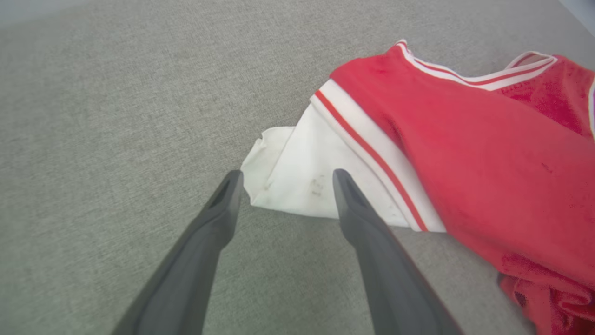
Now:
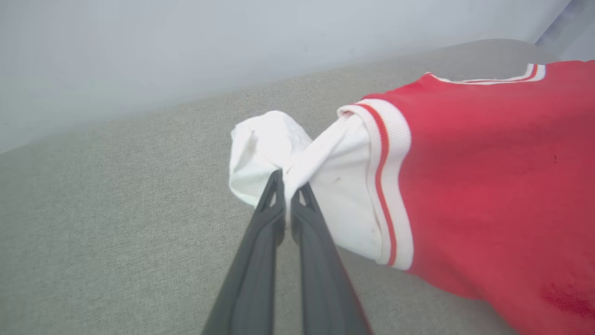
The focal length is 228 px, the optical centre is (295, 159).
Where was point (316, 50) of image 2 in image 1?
out of view
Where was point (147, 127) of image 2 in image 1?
out of view
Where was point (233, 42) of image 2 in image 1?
out of view
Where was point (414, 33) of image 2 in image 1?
out of view
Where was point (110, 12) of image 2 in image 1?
out of view
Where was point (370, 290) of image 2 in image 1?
[274, 318]
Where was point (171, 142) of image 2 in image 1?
out of view
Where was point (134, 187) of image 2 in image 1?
out of view
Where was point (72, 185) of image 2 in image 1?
out of view
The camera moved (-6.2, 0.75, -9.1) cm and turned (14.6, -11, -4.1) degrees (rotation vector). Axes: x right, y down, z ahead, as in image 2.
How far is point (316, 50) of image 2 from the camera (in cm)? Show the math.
In image 1: out of view, so can't triangulate
Depth ~ 52.5 cm
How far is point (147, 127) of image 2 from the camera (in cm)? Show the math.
In image 1: out of view, so can't triangulate
Depth ~ 31.4 cm
